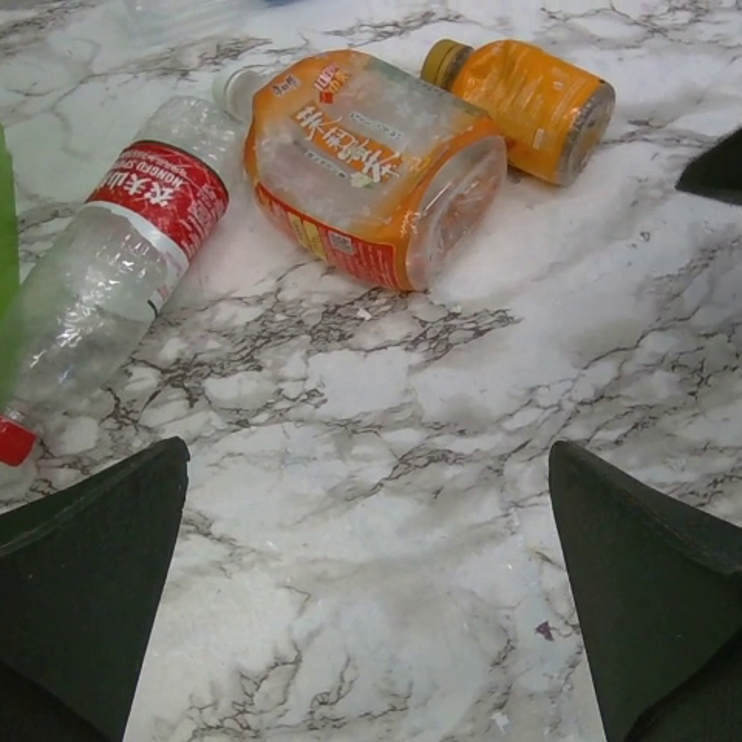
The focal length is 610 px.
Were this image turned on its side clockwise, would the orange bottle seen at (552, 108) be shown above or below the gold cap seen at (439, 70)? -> Below.
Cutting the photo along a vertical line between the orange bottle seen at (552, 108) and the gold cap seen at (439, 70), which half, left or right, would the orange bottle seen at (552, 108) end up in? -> Right.
